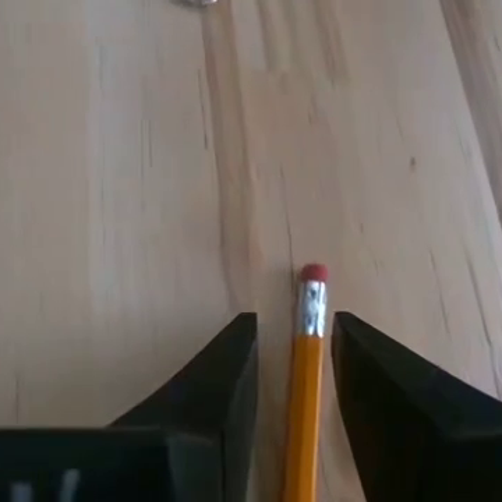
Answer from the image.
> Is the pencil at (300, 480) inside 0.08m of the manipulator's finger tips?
Yes
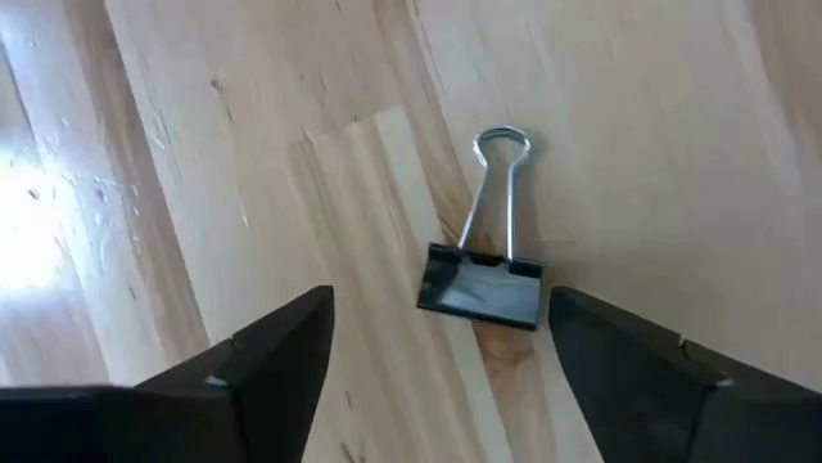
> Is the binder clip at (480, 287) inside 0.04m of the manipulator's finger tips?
Yes
